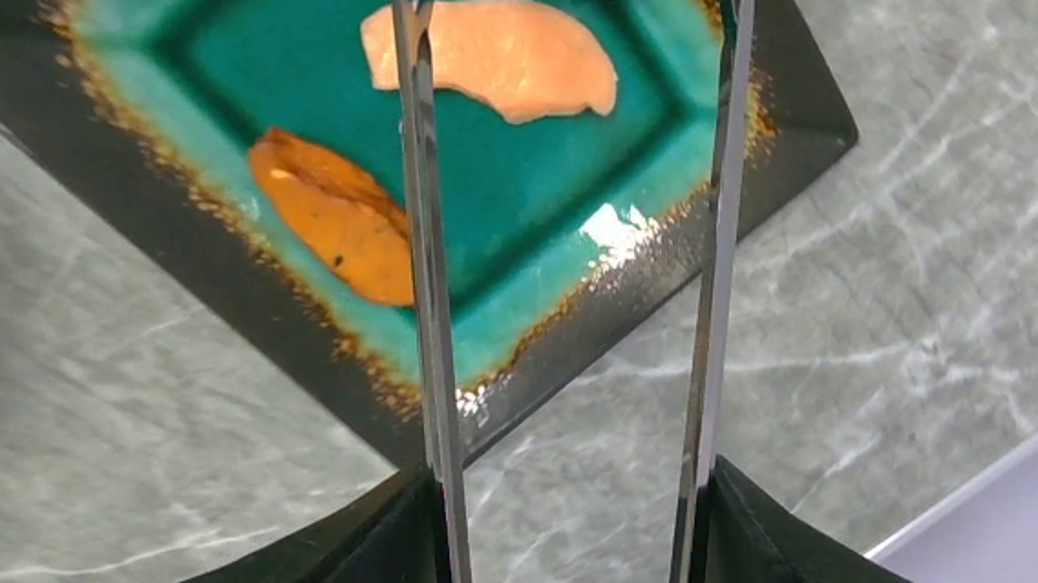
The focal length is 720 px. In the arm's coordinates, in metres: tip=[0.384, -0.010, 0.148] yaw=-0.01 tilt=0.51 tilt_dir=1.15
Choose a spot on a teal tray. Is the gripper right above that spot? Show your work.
Teal tray: pixel (201, 72)
Where the gripper would land: (512, 296)
Error right in the image ~ -0.089 m
Error up in the image ~ 0.077 m
Image right, in the arm's axes = (cos(yaw), sin(yaw)) = (cos(-0.01), sin(-0.01)) = (1.000, -0.010)
Image up, in the arm's axes = (-sin(yaw), cos(yaw)) = (0.010, 1.000)
Move = error right * image right + error up * image up = -0.089 * (1.000, -0.010) + 0.077 * (0.010, 1.000) = (-0.088, 0.078) m
Target = tip + move = (0.384, -0.010) + (-0.088, 0.078) = (0.296, 0.068) m
Length of the move = sqrt((-0.088)**2 + 0.078**2) = 0.118 m
Lined up (within 0.02 m)? 0.118 >= 0.02, so no
